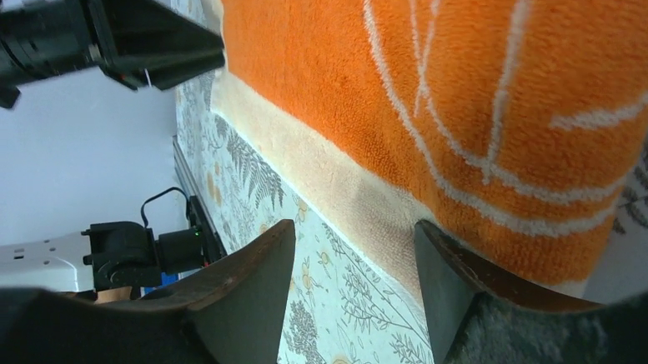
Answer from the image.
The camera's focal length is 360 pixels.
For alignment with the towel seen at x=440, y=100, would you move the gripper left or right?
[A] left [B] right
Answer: [B]
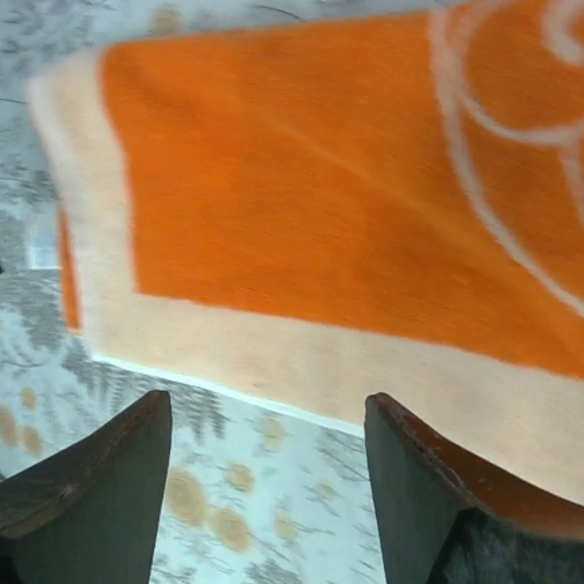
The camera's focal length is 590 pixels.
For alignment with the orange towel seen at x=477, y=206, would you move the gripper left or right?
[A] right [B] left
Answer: [A]
